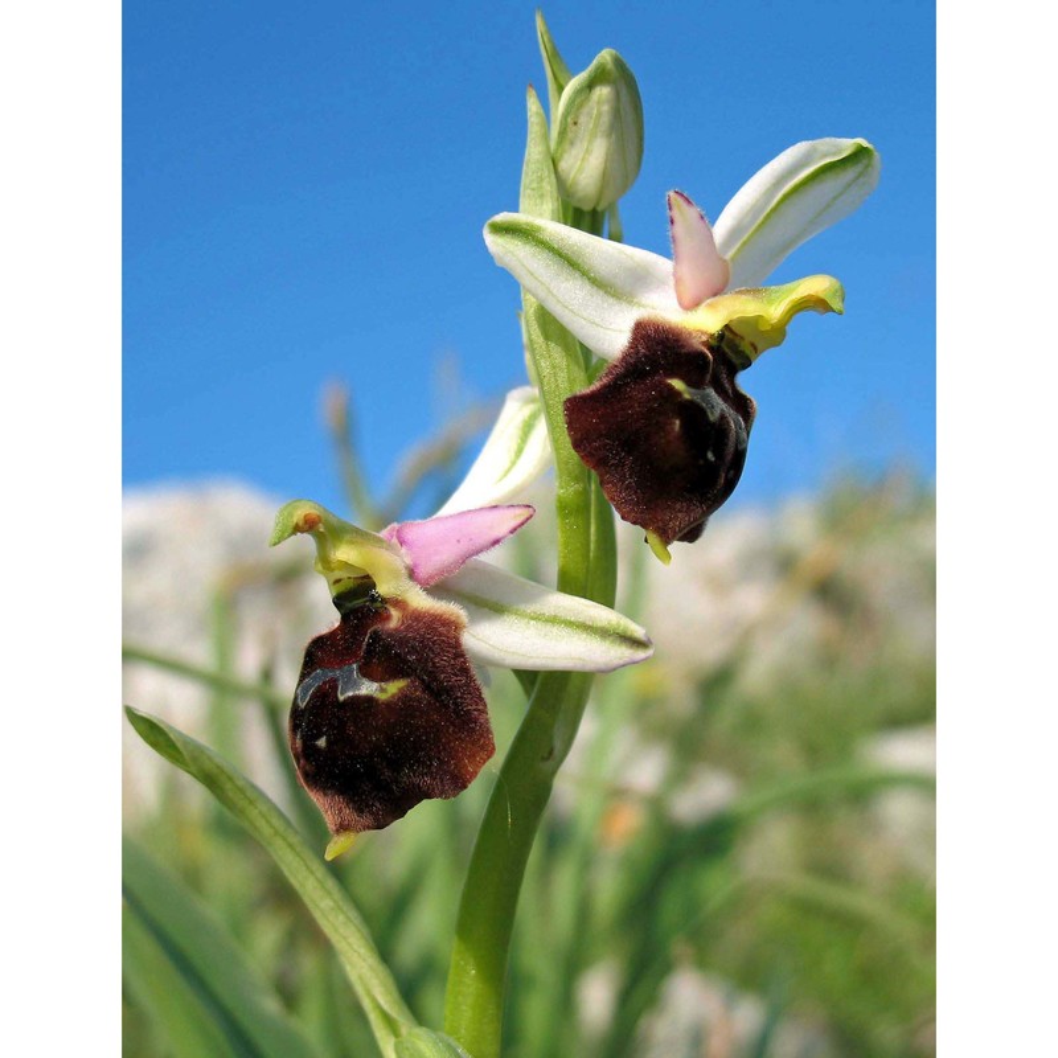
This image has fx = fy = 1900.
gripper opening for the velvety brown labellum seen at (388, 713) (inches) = 0.5
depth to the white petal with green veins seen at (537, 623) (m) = 0.121
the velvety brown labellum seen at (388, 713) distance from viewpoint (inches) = 4.7
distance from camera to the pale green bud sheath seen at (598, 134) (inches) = 5.0
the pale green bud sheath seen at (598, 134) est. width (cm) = 0.6
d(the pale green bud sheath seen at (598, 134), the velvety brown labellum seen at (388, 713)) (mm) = 41
